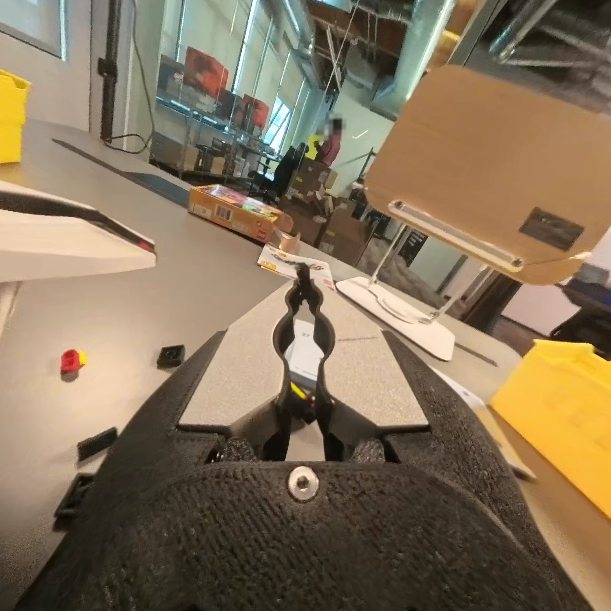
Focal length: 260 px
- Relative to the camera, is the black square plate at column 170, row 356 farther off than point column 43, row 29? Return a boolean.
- False
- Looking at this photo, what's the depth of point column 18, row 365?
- 14.9cm
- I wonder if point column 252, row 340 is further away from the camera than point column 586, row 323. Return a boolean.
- False
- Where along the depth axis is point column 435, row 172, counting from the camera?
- 40.6cm
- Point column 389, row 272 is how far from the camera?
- 392.0cm
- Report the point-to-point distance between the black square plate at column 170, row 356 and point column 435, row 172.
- 45.1cm
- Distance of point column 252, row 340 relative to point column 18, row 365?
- 16.0cm
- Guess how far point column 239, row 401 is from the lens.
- 7.1cm
